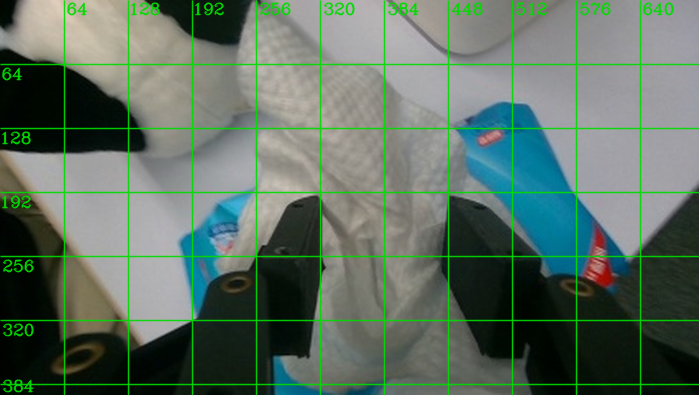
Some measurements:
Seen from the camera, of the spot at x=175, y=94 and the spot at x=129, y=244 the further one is the spot at x=129, y=244.
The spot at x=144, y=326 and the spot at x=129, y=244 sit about 57 mm from each other.
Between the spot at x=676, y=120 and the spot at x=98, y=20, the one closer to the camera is the spot at x=98, y=20.
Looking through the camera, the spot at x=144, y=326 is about 233 mm away.
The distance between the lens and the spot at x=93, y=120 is 187 mm.
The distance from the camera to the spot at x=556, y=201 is 166 mm.
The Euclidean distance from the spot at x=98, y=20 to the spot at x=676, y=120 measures 360 mm.
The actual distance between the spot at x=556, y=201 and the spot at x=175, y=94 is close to 206 mm.
